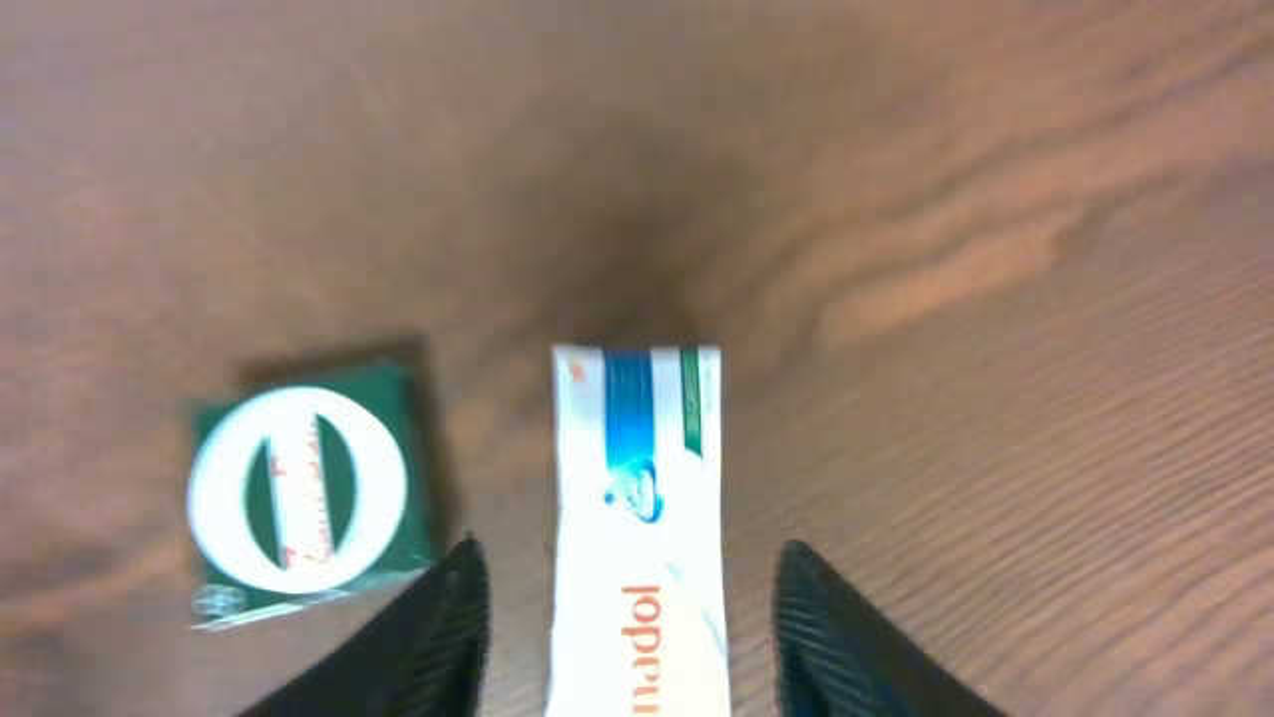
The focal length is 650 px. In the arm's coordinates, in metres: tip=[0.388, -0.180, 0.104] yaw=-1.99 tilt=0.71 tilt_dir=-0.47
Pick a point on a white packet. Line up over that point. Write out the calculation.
White packet: pixel (639, 610)
Going straight down, the gripper lands at: (617, 569)
Error right in the image ≈ 0.006 m
Error up in the image ≈ -0.011 m
Image right, in the arm's axes = (cos(yaw), sin(yaw)) = (cos(-1.99), sin(-1.99)) = (-0.407, -0.913)
Image up, in the arm's axes = (-sin(yaw), cos(yaw)) = (0.913, -0.407)
Move = error right × image right + error up × image up = 0.006 × (-0.407, -0.913) + (-0.011) × (0.913, -0.407) = (-0.012, -0.001) m
New position = tip + move = (0.388, -0.180) + (-0.012, -0.001) = (0.376, -0.181) m
Length of the move = √((-0.012)² + (-0.001)²) = 0.012 m
Lined up already (within 0.02 m)? 0.012 < 0.02, so yes
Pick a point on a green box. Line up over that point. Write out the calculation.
Green box: pixel (307, 506)
Going straight down, the gripper lands at: (617, 569)
Error right in the image ≈ -0.088 m
Error up in the image ≈ 0.016 m
Image right, in the arm's axes = (cos(yaw), sin(yaw)) = (cos(-1.99), sin(-1.99)) = (-0.407, -0.913)
Image up, in the arm's axes = (-sin(yaw), cos(yaw)) = (0.913, -0.407)
Move = error right × image right + error up × image up = -0.088 × (-0.407, -0.913) + 0.016 × (0.913, -0.407) = (0.050, 0.074) m
New position = tip + move = (0.388, -0.180) + (0.050, 0.074) = (0.438, -0.106) m
Length of the move = √(0.050² + 0.074²) = 0.089 m
Lined up already (within 0.02 m)? 0.089 ≥ 0.02, so no
